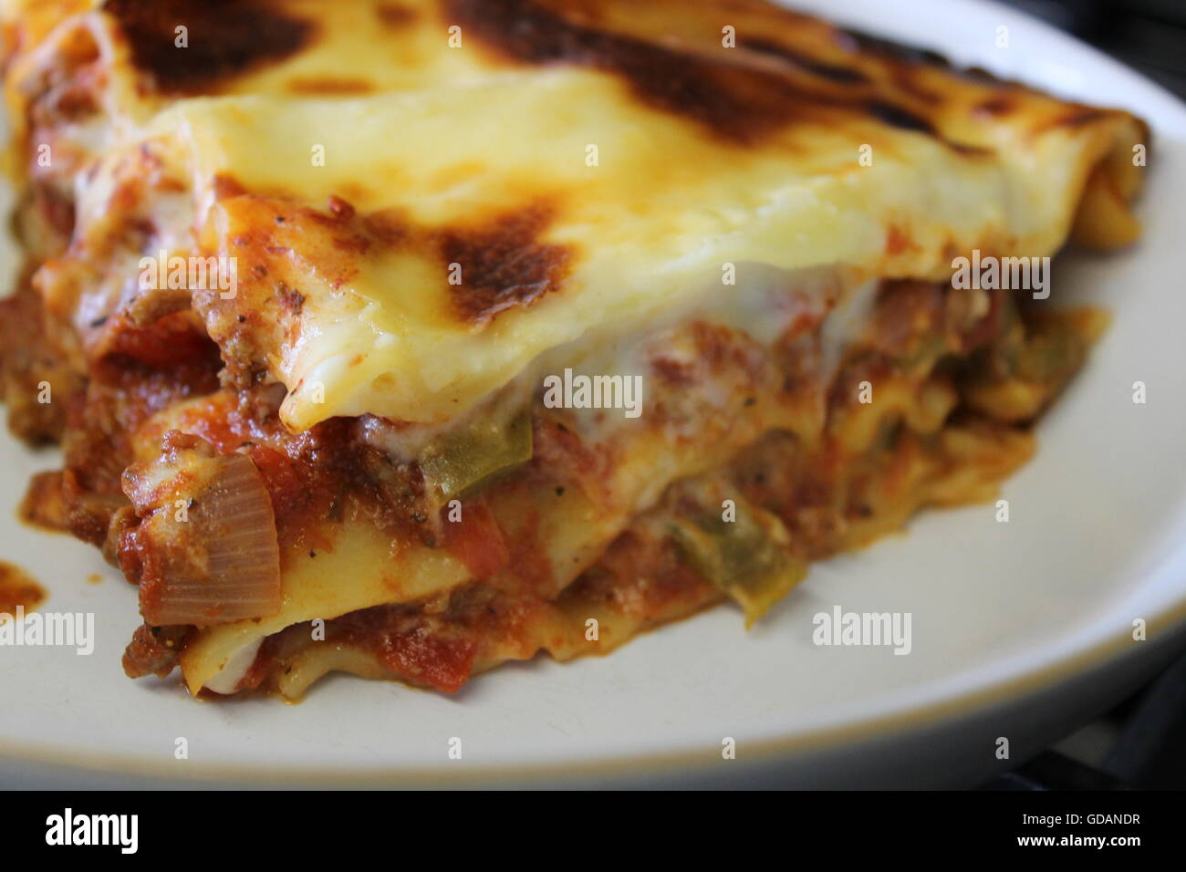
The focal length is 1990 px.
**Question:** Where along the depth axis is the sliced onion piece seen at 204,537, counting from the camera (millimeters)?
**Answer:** about 227mm

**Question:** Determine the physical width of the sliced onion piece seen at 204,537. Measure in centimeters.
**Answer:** about 1.8cm

